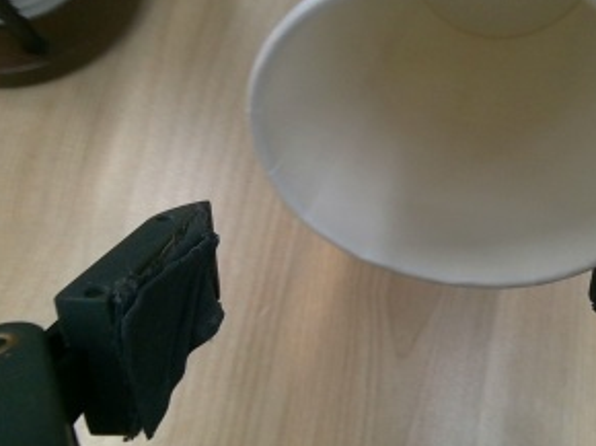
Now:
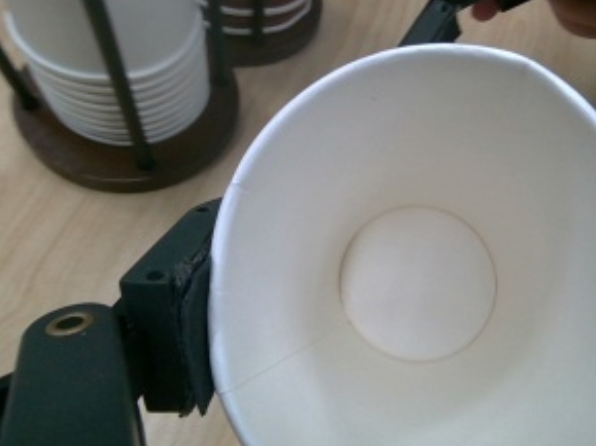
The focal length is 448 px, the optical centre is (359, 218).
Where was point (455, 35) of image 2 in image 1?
out of view
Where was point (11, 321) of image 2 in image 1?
out of view
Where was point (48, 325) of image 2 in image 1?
on the gripper
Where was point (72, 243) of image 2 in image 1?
out of view
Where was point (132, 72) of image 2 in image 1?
out of view
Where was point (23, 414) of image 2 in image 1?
on the gripper
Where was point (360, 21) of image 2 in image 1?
out of view
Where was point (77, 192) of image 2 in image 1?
out of view
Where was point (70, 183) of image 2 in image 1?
out of view
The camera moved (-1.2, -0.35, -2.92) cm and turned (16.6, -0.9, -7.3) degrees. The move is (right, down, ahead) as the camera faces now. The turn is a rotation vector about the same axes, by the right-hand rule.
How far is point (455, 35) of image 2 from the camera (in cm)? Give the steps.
Match in image 1: out of view, so can't triangulate
Depth by eye ≈ 16.7 cm
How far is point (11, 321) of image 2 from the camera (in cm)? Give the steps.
Match in image 1: out of view, so can't triangulate
Depth by eye ≈ 18.0 cm
